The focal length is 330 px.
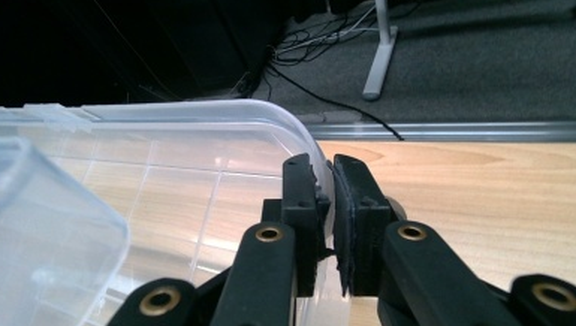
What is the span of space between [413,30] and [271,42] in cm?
71.8

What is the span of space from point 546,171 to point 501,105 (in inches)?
40.85

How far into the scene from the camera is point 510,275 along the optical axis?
0.648 ft

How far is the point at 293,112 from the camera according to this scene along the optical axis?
4.664 ft

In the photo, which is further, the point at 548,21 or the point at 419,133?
the point at 548,21

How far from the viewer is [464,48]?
1.32m

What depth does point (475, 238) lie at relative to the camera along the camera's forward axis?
219 mm

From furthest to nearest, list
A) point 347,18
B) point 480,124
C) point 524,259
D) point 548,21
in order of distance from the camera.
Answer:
point 347,18 > point 548,21 > point 480,124 > point 524,259

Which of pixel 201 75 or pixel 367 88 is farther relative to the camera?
pixel 201 75

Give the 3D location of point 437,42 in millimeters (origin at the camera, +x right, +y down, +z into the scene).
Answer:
(661, -532, 1405)

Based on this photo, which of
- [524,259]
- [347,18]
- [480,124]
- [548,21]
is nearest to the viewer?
[524,259]

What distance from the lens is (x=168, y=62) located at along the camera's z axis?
1.39 m

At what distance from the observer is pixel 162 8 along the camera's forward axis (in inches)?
49.89

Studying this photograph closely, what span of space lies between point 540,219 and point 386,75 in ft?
4.13

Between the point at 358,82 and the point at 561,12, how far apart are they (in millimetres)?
846

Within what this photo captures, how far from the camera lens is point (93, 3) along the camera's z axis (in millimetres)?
1184

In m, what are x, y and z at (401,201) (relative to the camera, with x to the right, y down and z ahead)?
(0.090, 0.030, 0.255)

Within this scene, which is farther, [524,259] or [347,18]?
[347,18]

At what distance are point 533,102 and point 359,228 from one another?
128.5cm

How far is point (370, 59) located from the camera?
1.48 metres

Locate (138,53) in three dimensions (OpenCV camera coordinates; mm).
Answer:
(-614, -453, 1340)

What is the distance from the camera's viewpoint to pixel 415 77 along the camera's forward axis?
1.31 metres

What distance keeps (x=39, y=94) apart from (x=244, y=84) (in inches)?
31.14
